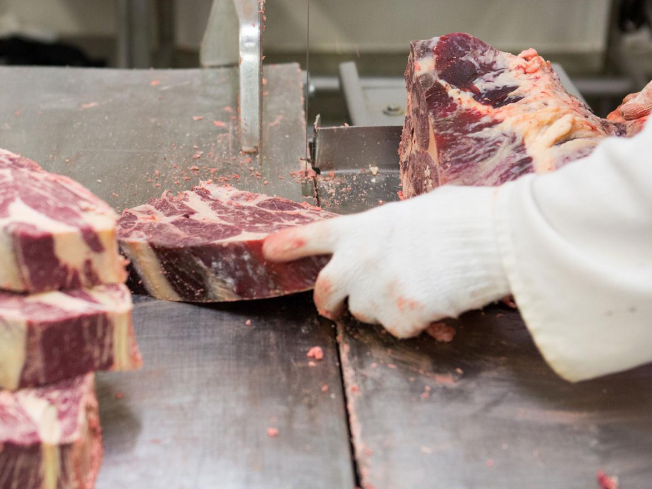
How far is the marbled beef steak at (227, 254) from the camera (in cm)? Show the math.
Endpoints: (120, 215), (334, 215)
Physical size: about 17.7 cm
Apparent size = 334 - 120 = 214 px
Focal length: about 1610 px
Depth = focal length * physical size / apparent size = 1610 * 17.7 / 214 = 133.2 cm
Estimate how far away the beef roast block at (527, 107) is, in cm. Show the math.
Endpoints: (399, 154), (643, 120)
Physical size: about 21.5 cm
Apparent size = sqrt((643 - 399)^2 + (154 - 120)^2) = 246 px
Depth = focal length * physical size / apparent size = 1610 * 21.5 / 246 = 140.7 cm
